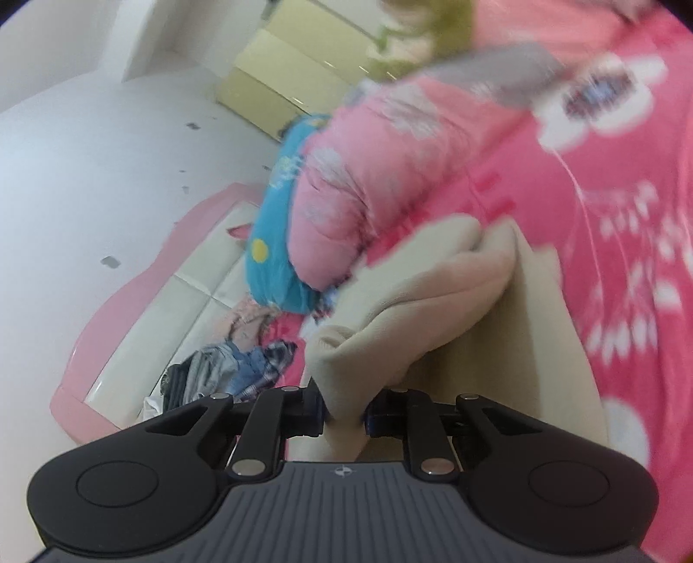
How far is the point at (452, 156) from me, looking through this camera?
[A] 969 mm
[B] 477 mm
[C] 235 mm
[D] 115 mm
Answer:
B
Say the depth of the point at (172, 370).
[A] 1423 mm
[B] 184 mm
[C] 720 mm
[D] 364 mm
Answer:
C
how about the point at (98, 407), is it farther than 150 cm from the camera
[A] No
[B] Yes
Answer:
A
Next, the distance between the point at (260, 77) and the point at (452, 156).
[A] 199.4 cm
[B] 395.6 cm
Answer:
A
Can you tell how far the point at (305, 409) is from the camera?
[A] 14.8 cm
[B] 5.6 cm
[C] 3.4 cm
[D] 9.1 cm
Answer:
D
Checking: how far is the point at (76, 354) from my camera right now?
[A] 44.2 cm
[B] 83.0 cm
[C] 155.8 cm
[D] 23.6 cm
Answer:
B
